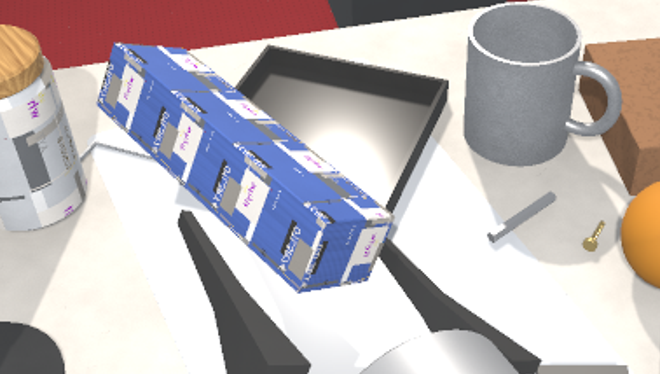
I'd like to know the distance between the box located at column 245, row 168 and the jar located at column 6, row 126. 8.3 inches
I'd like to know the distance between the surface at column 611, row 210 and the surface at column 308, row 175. 10.9 inches
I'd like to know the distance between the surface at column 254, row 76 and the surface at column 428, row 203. 7.5 inches
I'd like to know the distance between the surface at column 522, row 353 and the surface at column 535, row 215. 10.7 inches
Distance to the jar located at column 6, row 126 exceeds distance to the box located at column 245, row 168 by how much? 5.5 inches
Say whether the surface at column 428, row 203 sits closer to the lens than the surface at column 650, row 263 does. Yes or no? no
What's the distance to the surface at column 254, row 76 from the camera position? 30.1 inches
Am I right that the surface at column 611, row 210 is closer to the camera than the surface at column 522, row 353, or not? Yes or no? no
